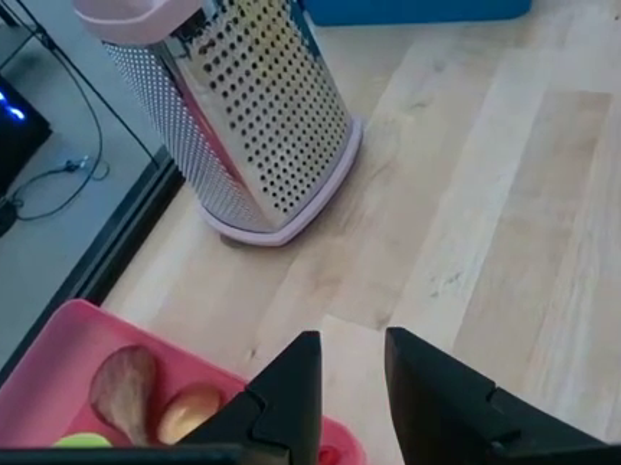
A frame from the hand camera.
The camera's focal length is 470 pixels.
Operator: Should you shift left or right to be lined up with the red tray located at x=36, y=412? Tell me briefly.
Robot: Left for the red tray located at x=36, y=412.
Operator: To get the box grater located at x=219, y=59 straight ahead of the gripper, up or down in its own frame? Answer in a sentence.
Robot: To aim directly at the box grater located at x=219, y=59, the end effector must shift, in its own frame, up.
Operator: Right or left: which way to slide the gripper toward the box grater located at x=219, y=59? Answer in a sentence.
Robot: That's left.
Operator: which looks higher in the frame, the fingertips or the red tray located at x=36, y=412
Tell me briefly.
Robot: In the frame, the fingertips appear higher than the red tray located at x=36, y=412.
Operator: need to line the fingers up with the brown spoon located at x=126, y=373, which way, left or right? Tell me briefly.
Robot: Left, that's it.
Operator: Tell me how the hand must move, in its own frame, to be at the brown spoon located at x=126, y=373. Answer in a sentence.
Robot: It's 151 millimeters left, 149 millimeters down and 215 millimeters forward in the gripper's frame.
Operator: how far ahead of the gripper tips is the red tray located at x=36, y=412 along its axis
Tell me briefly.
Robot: Around 216 millimeters to go.
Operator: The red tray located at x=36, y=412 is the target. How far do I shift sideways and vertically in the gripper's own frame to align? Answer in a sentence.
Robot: To line the gripper up with the red tray located at x=36, y=412 in its own frame, it should move 230 millimeters left and 187 millimeters down.
